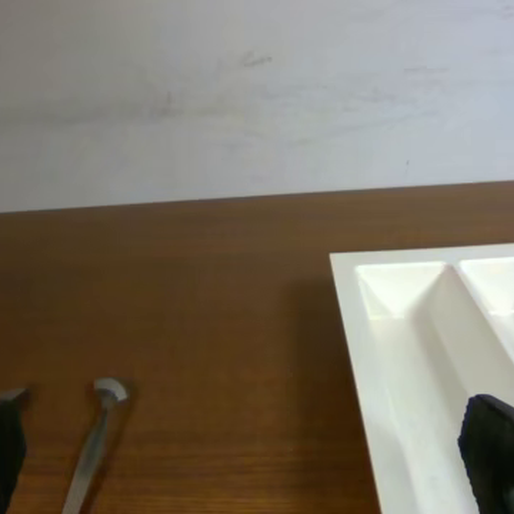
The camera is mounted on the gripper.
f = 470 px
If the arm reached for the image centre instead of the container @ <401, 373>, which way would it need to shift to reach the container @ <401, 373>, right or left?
right
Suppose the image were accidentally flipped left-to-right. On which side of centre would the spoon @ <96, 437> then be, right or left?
right
